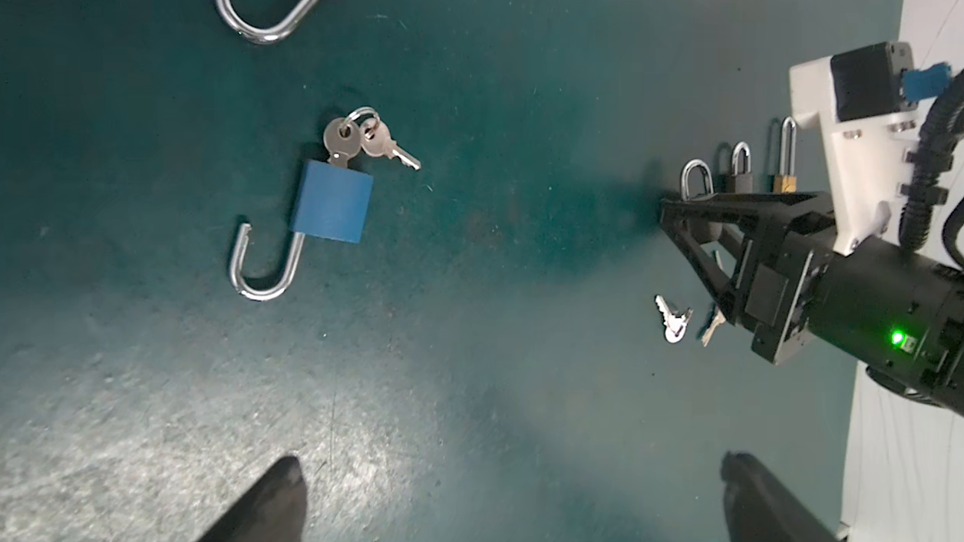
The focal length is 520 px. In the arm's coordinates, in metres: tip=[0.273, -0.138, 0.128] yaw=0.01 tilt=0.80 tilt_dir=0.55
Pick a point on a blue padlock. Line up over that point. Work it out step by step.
Blue padlock: pixel (331, 200)
Where the gripper would land: (279, 322)
Error right in the picture: about 0.015 m
Error up in the picture: about 0.041 m
Picture right, in the arm's axes = (cos(yaw), sin(yaw)) = (cos(0.01), sin(0.01)) = (1.000, 0.010)
Picture up, in the arm's axes = (-sin(yaw), cos(yaw)) = (-0.010, 1.000)
Move = error right * picture right + error up * picture up = 0.015 * (1.000, 0.010) + 0.041 * (-0.010, 1.000) = (0.015, 0.041) m
Target = tip + move = (0.273, -0.138) + (0.015, 0.041) = (0.288, -0.097) m
Length of the move = sqrt(0.015^2 + 0.041^2) = 0.044 m
Lined up already (within 0.02 m)? 0.044 >= 0.02, so no
